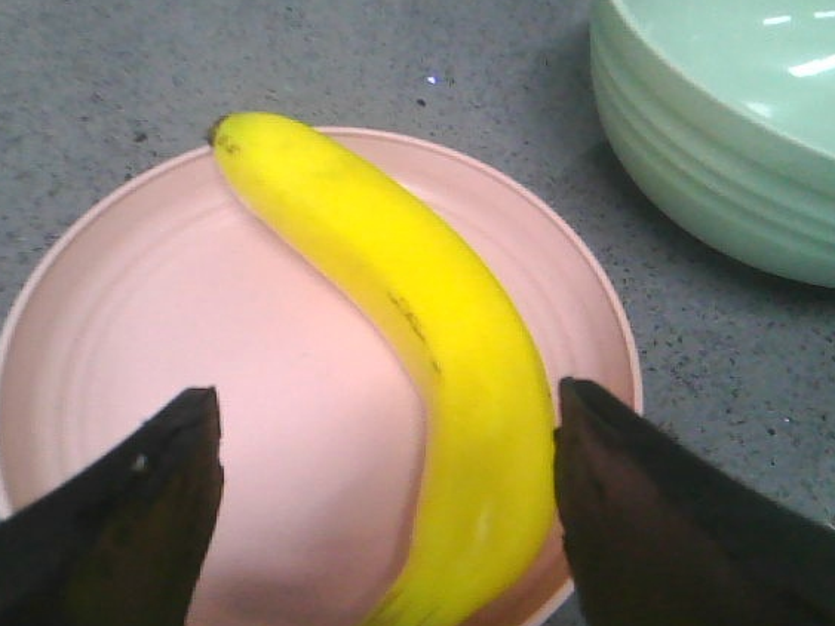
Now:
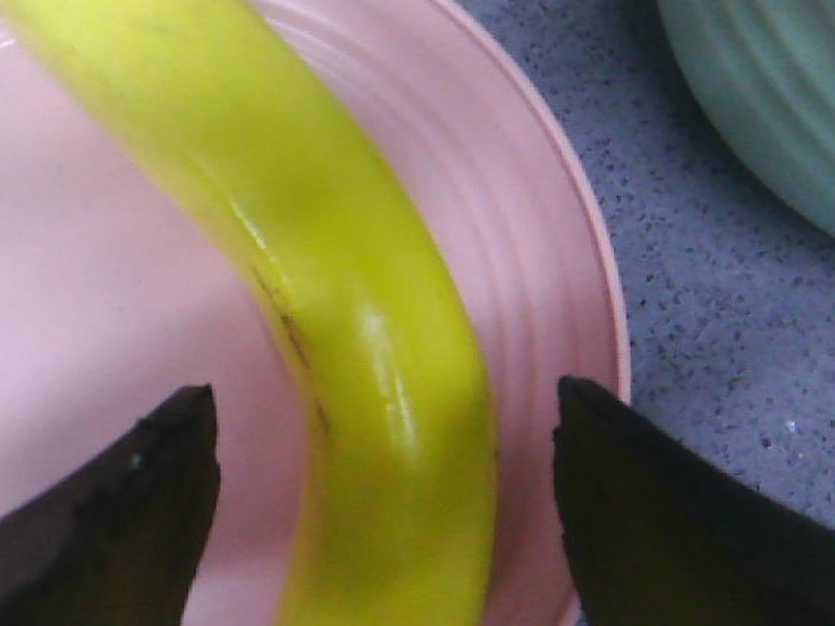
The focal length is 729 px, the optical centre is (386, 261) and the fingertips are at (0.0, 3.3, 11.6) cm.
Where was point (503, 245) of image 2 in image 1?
[546, 307]
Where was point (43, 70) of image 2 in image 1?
[262, 229]
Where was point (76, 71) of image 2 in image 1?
[287, 206]
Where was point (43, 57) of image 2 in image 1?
[268, 209]
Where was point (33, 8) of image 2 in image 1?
[267, 176]
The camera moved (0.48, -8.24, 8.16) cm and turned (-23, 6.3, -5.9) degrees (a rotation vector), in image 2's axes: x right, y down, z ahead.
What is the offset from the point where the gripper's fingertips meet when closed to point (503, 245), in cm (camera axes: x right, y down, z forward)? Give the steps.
In image 1: (546, 307)
Lens distortion: small
Without the rotation = (546, 307) rotated by (23, -6.3, 5.9) degrees = (479, 20)
Disparity in y = 20 − 245 = -225 px
Pixels from centre = 20 − 261 = -241 px
Depth = (focal length × move down − pixels from centre × move ahead) / disparity = (729 × (-8.24) − (-241) × 8.16) / (-225) = (-6006.96 − (-1966.56)) / (-225) = -4040.4 / (-225) = 18.0 cm
Right of the camera = (x − centre x) × depth / focal length = (503 − 386) × 18.0 / 729 = 2.9 cm
Down from the camera = (y − centre y) × depth / focal length = (245 − 261) × 18.0 / 729 = -0.4 cm
From the fingertips = (right, down, depth) − fingertips = (2.9, -0.4, 18.0) − (0.0, 3.3, 11.6) = (2.9, -3.7, 6.4) cm
Between the fingers? no
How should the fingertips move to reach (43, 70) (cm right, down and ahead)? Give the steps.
In image 1: (262, 229)
Lens distortion: small
Without the rotation = (262, 229) rotated by (23, -6.3, 5.9) degrees = (179, -112)
Disparity in y = -112 − 70 = -182 px
Pixels from centre = -112 − 261 = -373 px
Depth = (focal length × move down − pixels from centre × move ahead) / disparity = (729 × (-8.24) − (-373) × 8.16) / (-182) = (-6006.96 − (-3043.68)) / (-182) = -2963.28 / (-182) = 16.3 cm
Right of the camera = (x − centre x) × depth / focal length = (43 − 386) × 16.3 / 729 = -7.7 cm
Down from the camera = (y − centre y) × depth / focal length = (70 − 261) × 16.3 / 729 = -4.3 cm
From the fingertips = (right, down, depth) − fingertips = (-7.7, -4.3, 16.3) − (0.0, 3.3, 11.6) = (-7.7, -7.6, 4.7) cm
Between the fingers? no
